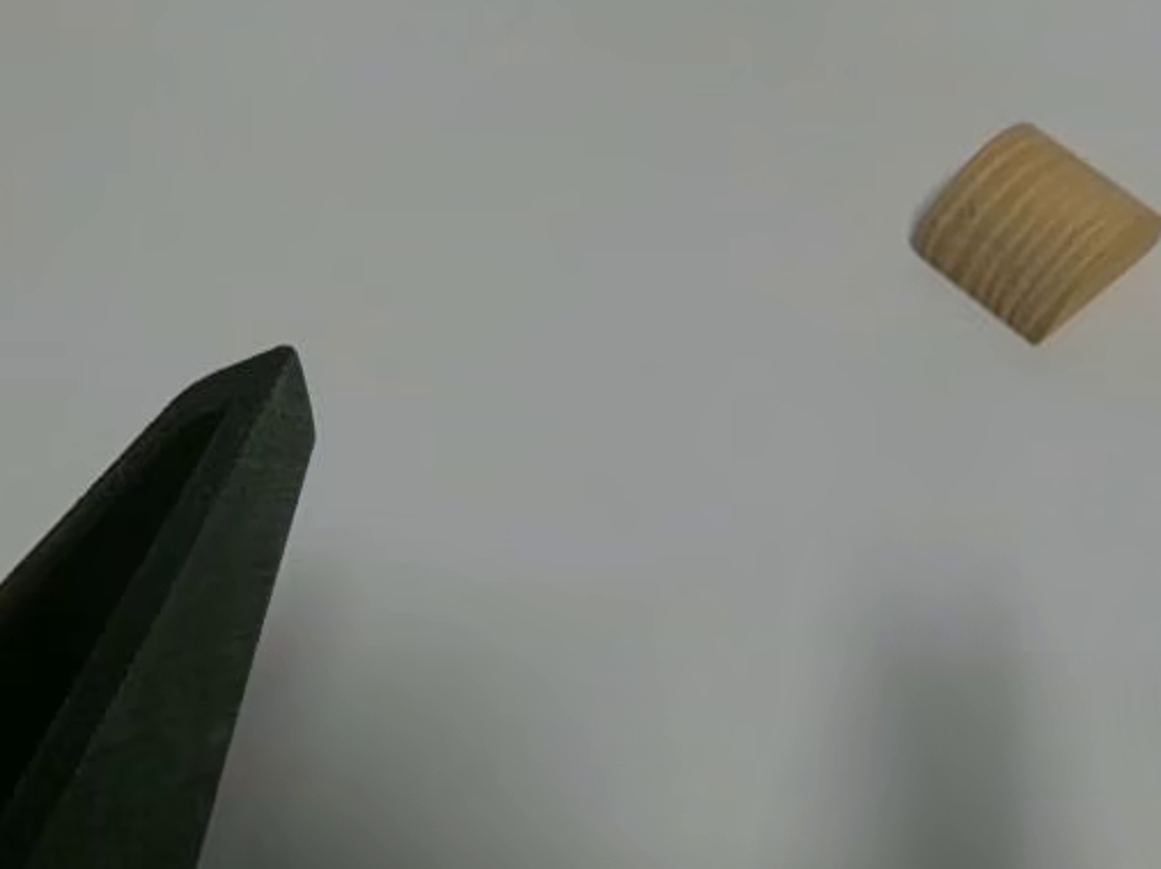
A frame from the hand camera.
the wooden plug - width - 33 mm
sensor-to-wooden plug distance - 257 mm
